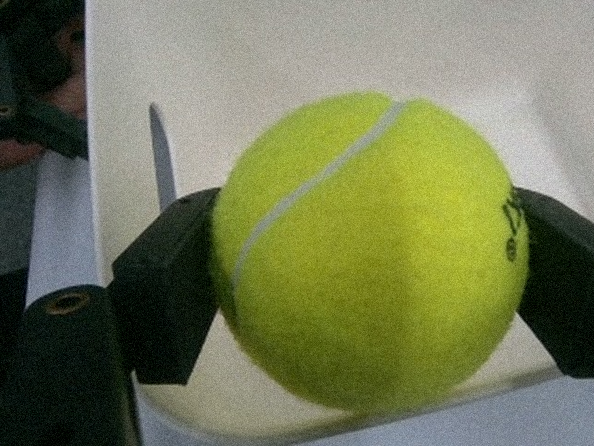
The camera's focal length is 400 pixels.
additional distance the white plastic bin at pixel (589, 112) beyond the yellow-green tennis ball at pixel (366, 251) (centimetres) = 16.8
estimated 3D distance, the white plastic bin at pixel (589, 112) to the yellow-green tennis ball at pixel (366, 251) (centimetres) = 25.2
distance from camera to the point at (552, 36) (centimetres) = 23.8
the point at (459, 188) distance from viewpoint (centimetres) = 7.2
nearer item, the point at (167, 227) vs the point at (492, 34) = point at (167, 227)
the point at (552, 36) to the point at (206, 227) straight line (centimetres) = 26.1
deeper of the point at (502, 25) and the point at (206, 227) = point at (502, 25)
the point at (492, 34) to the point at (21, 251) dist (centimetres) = 110.5
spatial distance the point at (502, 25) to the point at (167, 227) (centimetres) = 24.2
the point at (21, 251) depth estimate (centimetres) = 100.8
